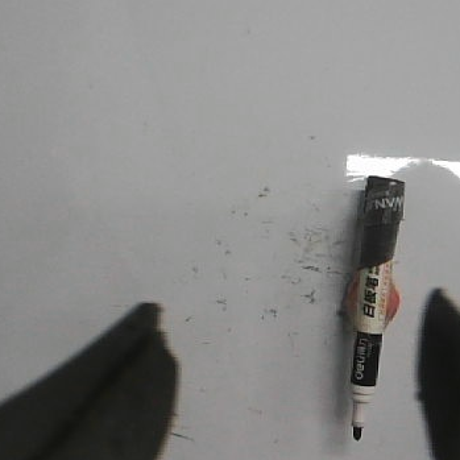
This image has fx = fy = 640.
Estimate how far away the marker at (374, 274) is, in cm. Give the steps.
Physical span: about 12.0 cm
Endpoints: (368, 403), (379, 176)
Apparent span = sqrt((379 - 368)^2 + (403 - 176)^2) = 227 px
Distance = focal length * physical span / apparent span = 640 * 12.0 / 227 = 33.8 cm
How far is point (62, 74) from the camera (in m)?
0.364
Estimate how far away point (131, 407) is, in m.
0.097
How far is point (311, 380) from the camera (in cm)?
36.9
